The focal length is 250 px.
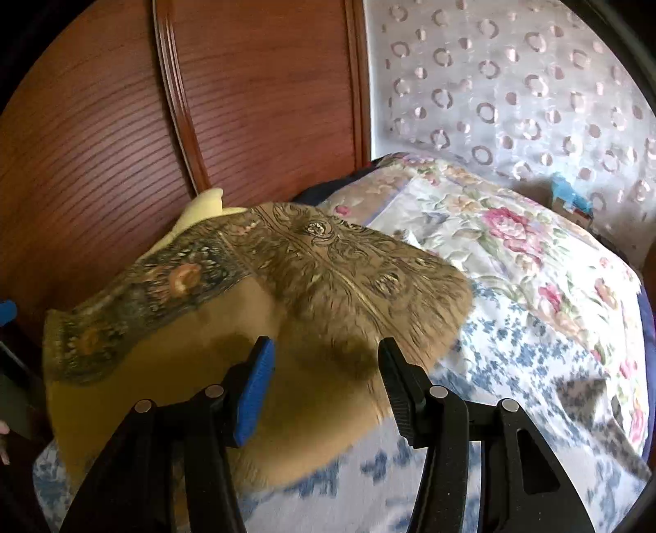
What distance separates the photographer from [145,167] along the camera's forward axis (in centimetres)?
42.0

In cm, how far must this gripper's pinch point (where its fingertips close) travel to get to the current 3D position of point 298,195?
75.6

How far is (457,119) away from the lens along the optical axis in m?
1.196

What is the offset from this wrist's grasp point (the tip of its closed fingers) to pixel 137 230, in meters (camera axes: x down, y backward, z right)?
(-0.158, -0.344, -0.439)

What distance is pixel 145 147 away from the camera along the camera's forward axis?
1.298 feet

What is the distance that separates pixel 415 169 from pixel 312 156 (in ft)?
1.312

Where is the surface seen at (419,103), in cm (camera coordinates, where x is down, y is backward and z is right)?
(-115.5, -128.6, 60.7)

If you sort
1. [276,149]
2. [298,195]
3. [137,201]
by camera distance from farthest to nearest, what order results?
1. [298,195]
2. [276,149]
3. [137,201]

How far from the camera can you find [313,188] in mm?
811

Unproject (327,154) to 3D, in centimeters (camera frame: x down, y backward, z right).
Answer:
(-45.8, -83.9, 0.9)

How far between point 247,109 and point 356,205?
0.407 meters

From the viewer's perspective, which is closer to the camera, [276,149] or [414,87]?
[276,149]

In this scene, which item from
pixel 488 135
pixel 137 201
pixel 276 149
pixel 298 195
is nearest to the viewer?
pixel 137 201

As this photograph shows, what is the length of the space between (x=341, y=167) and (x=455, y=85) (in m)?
1.027

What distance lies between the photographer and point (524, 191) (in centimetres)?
116.9

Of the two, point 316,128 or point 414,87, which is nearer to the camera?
point 316,128

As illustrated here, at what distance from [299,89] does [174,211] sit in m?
0.506

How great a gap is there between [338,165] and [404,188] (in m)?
0.286

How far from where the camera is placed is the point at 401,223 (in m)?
0.648

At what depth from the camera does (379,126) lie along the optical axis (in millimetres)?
1579

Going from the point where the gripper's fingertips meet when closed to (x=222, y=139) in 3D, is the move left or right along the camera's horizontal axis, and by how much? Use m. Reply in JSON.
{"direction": "left", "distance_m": 0.258}

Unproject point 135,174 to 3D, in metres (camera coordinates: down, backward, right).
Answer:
(-0.236, -0.409, -0.412)

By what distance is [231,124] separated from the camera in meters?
0.527

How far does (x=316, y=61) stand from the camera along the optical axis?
584 millimetres

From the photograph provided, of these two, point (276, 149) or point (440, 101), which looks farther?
point (440, 101)

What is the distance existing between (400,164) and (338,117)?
0.305 meters
